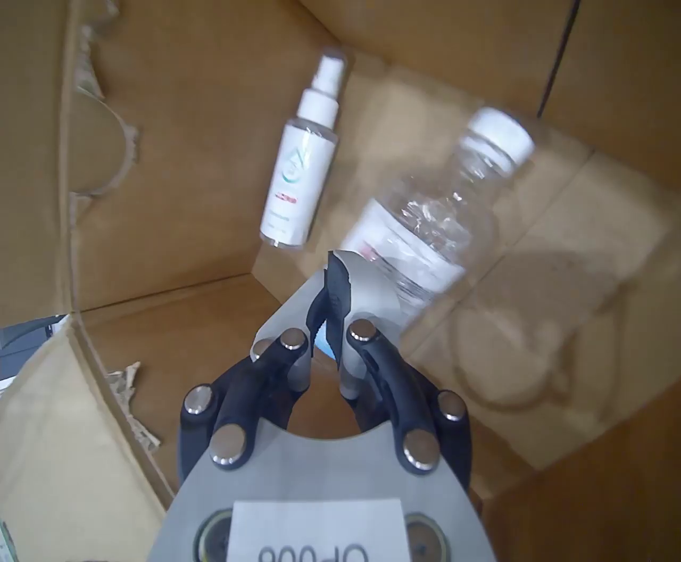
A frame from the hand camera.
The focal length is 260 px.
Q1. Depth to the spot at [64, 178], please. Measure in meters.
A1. Estimated at 0.117 meters.

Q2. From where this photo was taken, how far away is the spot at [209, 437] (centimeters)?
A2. Roughly 6.7 centimeters from the viewpoint.

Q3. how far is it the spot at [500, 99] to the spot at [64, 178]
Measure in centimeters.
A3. They're about 22.5 centimeters apart.

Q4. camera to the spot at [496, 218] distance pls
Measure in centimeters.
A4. About 14.6 centimeters from the camera.

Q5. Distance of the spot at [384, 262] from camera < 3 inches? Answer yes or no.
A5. No

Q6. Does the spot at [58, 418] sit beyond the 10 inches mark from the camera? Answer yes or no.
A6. No

